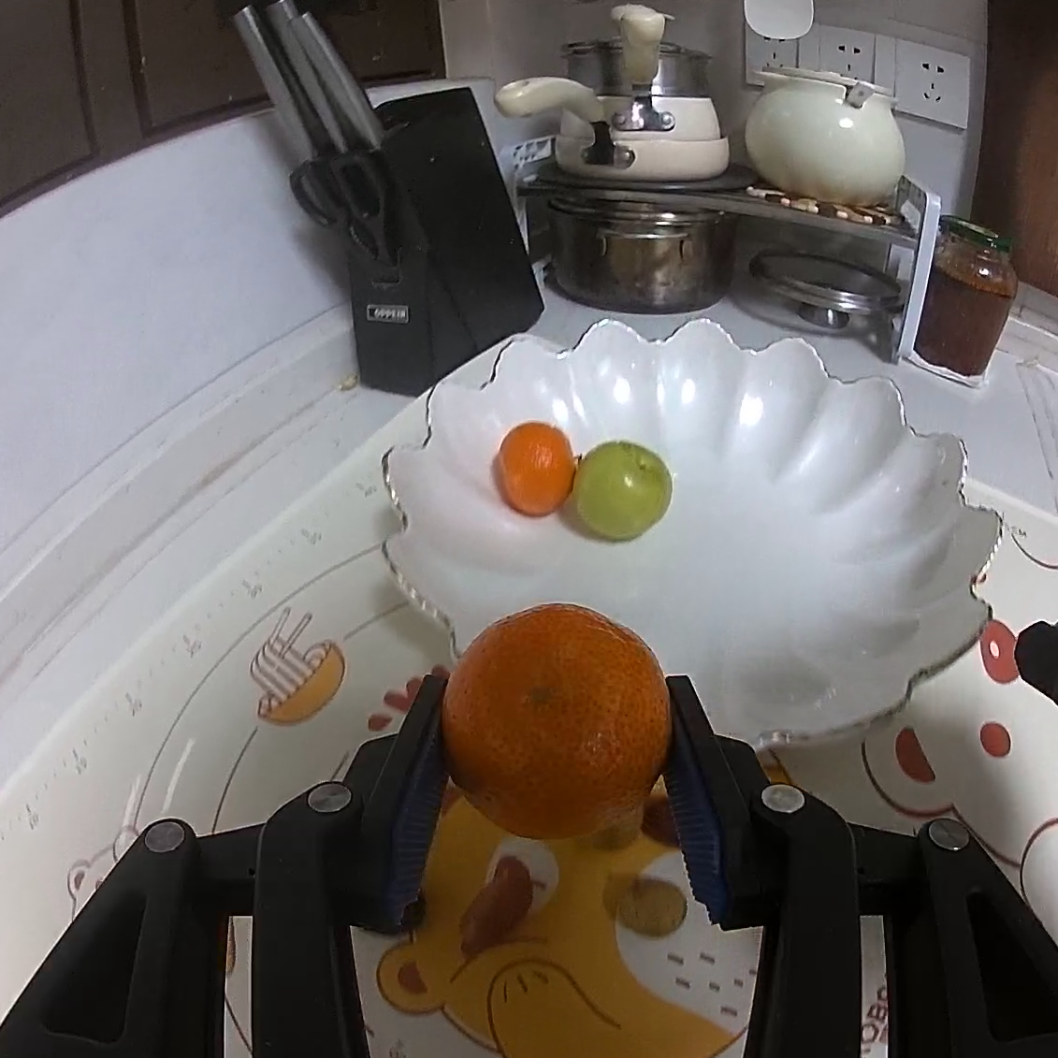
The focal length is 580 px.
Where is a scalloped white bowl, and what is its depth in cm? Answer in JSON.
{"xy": [813, 560], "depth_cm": 27.8}
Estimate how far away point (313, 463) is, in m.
0.38
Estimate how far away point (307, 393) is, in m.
0.43
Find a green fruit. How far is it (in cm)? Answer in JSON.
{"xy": [620, 493], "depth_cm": 27.0}
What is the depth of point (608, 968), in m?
0.16
